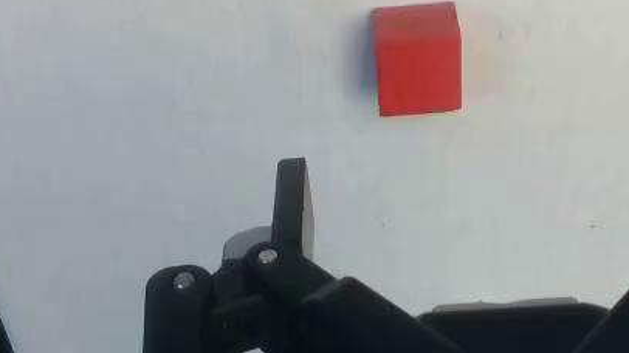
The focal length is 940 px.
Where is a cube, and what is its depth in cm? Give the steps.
Pixel: (417, 58)
Endpoints: (415, 7), (422, 112)
Span in the image = √((422 − 415)² + (112 − 7)²) = 105 px
Actual span ≈ 6.3 cm
Depth = focal length × actual span ÷ span in the image = 940 × 6.3 ÷ 105 = 56.4 cm
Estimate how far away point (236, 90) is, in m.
0.613
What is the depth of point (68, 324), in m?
0.741
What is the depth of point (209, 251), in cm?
69.2
